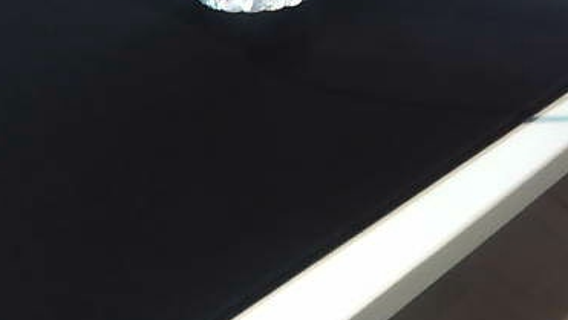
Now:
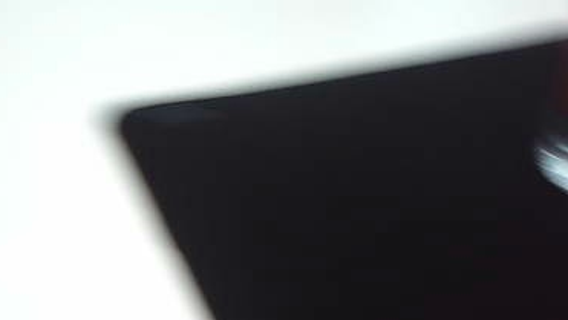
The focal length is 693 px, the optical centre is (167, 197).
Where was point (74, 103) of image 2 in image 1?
out of view
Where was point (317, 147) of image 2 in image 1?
out of view
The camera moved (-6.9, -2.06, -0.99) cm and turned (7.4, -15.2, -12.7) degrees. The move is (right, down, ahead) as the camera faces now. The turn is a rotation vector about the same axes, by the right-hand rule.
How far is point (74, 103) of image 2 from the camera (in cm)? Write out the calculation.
In image 1: out of view, so can't triangulate
Depth by eye: about 41.0 cm
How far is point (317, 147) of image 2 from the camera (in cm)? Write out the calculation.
In image 1: out of view, so can't triangulate
Depth by eye: about 36.7 cm
